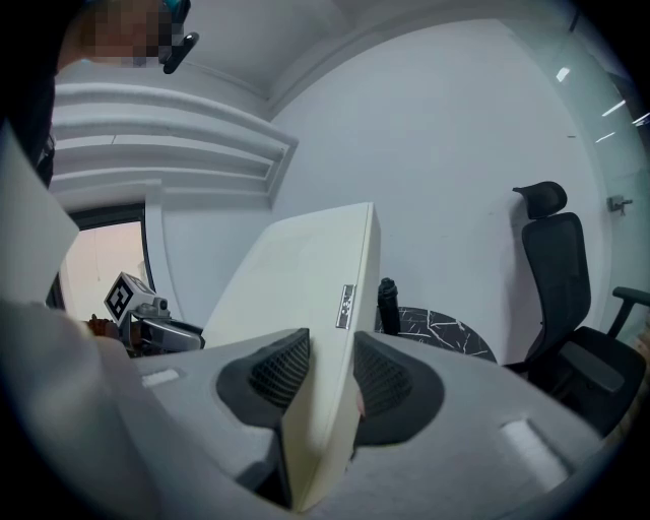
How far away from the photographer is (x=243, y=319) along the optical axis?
0.156 meters

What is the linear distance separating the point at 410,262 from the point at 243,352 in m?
0.969

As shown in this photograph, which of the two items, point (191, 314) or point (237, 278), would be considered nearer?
point (237, 278)

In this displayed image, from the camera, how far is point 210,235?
1.049 m

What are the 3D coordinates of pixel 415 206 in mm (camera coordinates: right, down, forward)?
(531, -288, 808)

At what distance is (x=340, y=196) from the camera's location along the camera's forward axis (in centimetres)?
108.3

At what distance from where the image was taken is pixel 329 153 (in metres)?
1.087

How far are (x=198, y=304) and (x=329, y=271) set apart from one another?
1.199 meters

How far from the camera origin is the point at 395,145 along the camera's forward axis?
810mm

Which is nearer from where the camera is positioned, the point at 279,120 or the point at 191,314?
the point at 191,314

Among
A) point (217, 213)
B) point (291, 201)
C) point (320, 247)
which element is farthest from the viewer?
point (291, 201)

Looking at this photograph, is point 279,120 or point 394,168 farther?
point 279,120

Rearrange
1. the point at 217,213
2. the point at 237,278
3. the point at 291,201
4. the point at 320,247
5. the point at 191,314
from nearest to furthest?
the point at 320,247, the point at 237,278, the point at 191,314, the point at 217,213, the point at 291,201

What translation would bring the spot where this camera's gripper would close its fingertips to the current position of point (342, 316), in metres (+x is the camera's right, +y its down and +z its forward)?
(0.021, -0.002, 0.015)

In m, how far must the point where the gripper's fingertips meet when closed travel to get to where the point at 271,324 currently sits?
0.058

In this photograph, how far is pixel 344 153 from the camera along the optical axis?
1.016m

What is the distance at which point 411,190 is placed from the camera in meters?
0.806

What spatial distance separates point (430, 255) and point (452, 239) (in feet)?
0.516

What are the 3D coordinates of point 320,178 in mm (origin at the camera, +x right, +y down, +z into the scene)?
(-44, -624, 1162)

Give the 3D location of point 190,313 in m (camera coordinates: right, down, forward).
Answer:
(-0.926, 0.397, 0.808)

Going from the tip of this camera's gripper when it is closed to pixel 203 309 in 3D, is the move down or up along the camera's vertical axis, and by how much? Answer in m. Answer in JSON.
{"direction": "down", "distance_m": 0.332}

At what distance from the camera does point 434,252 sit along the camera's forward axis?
77.6 centimetres

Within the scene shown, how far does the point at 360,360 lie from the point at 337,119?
1487 mm

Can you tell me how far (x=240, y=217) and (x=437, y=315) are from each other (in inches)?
62.68

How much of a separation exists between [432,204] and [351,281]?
908 millimetres

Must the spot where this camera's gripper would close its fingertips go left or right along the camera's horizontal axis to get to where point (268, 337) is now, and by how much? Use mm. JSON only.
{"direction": "left", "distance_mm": 32}

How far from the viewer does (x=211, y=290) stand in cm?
96.8
